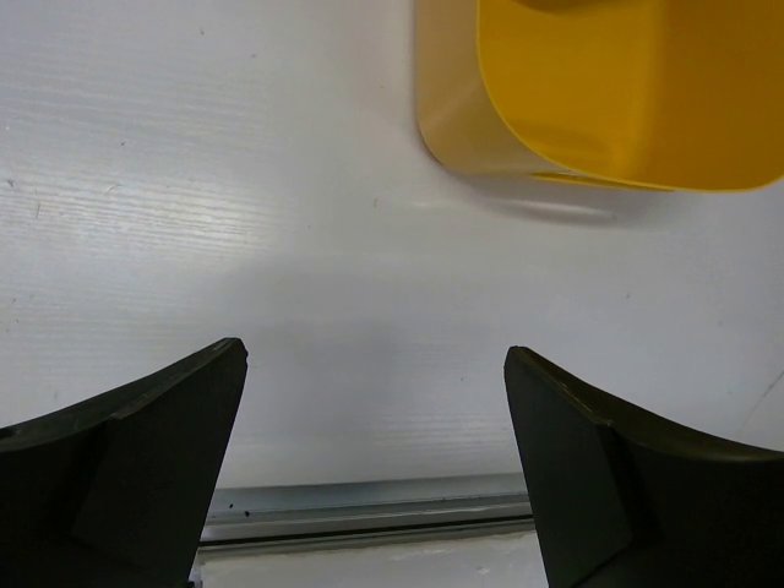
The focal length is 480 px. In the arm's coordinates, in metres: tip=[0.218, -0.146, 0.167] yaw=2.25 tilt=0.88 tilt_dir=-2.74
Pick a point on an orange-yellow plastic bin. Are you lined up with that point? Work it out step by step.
Orange-yellow plastic bin: at (605, 92)
Going straight down, the gripper lands at: (303, 312)
Gap right in the image ≈ 0.215 m
Gap up in the image ≈ 0.157 m
Image right, in the arm's axes = (cos(yaw), sin(yaw)) = (cos(2.25), sin(2.25)) = (-0.628, 0.778)
Image up, in the arm's axes = (-sin(yaw), cos(yaw)) = (-0.778, -0.628)
Move = gap right * image right + gap up * image up = 0.215 * (-0.628, 0.778) + 0.157 * (-0.778, -0.628) = (-0.257, 0.069) m
New position = tip + move = (0.218, -0.146) + (-0.257, 0.069) = (-0.039, -0.077) m
Distance to move = sqrt((-0.257)^2 + 0.069^2) = 0.266 m
Lined up (within 0.02 m)? 0.266 >= 0.02, so no
